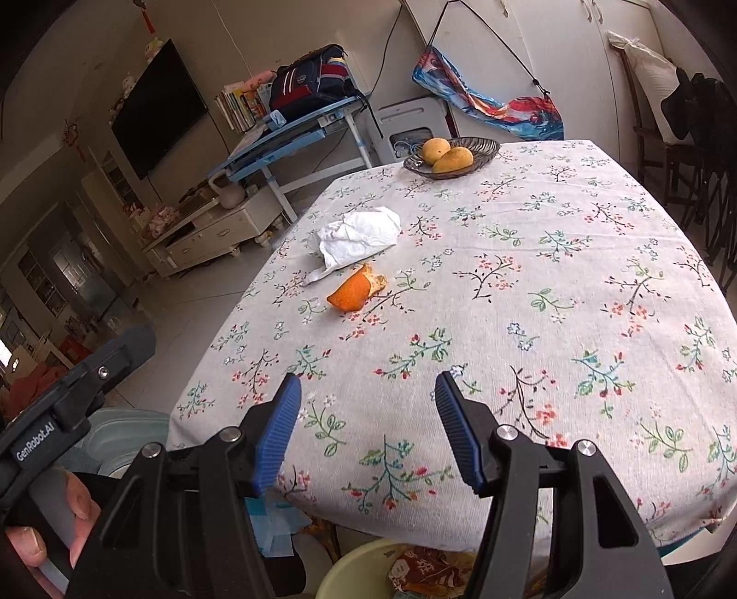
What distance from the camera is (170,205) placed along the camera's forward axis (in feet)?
6.633

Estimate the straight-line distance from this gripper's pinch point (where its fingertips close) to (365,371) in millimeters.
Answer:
55

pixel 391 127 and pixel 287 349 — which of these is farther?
pixel 391 127

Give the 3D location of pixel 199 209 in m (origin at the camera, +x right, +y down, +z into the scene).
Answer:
(-1.095, -0.642, 1.516)

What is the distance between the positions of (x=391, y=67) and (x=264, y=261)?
4.062 feet

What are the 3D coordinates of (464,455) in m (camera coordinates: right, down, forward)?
(0.029, 0.044, 0.074)

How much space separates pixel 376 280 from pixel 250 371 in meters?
0.133

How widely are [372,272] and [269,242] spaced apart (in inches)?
61.21

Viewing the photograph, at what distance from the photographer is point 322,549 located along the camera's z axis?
373 mm

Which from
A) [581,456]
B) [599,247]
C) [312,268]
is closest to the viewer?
[581,456]

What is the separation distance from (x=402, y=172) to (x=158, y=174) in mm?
2539

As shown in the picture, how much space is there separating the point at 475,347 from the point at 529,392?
46 millimetres

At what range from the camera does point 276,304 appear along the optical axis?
0.283m

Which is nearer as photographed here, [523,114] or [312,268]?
[312,268]

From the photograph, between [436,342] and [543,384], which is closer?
[543,384]

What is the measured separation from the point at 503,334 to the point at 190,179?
2435 millimetres

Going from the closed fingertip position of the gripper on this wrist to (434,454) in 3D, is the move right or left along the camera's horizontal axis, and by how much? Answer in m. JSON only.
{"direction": "right", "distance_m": 0.032}

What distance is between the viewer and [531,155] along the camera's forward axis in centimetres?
32.2

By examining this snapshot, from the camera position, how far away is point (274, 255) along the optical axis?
0.372 m

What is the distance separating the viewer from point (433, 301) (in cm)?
20.6

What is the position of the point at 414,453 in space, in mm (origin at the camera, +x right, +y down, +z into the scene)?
(24, 74, 131)

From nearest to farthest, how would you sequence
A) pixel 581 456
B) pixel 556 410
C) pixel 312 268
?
1. pixel 581 456
2. pixel 556 410
3. pixel 312 268

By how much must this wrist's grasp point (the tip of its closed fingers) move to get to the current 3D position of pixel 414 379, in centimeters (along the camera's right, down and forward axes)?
(2.6, 0.6, 3.7)

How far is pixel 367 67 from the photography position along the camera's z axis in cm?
101.8

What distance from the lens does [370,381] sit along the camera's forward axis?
0.177m

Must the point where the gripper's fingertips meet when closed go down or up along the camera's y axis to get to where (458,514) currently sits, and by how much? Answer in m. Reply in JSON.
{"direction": "down", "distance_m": 0.058}

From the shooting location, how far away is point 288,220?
162.0 centimetres
